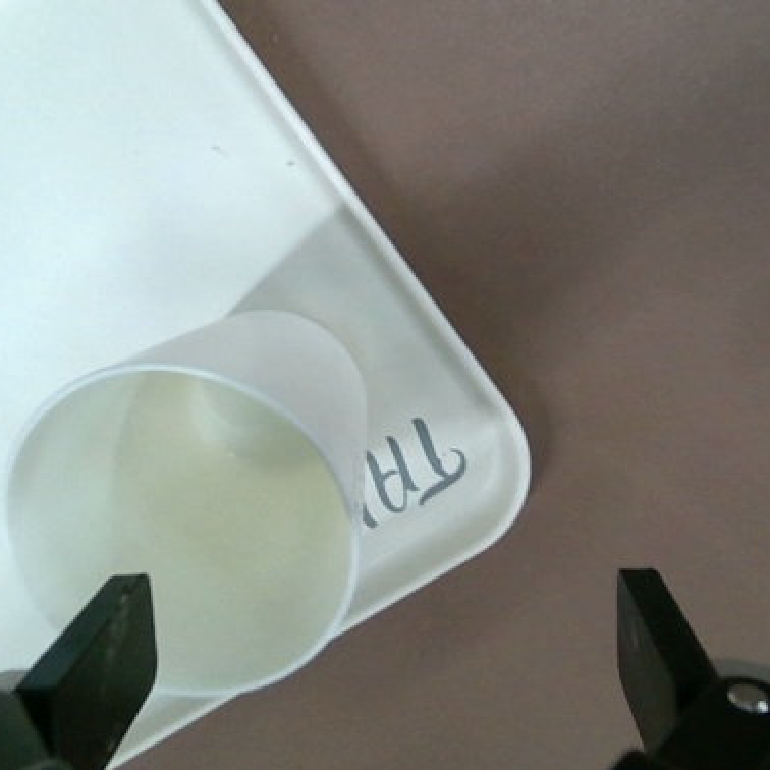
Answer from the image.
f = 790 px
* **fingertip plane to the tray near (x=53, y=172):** 77 millimetres.
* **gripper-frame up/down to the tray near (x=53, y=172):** Up by 88 millimetres.
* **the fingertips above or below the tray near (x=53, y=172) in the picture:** Below.
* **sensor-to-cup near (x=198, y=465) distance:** 226 millimetres.
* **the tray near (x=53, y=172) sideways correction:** Left by 100 millimetres.
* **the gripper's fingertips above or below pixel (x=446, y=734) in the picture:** Above.
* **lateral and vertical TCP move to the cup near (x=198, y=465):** Left by 57 millimetres / up by 4 millimetres.
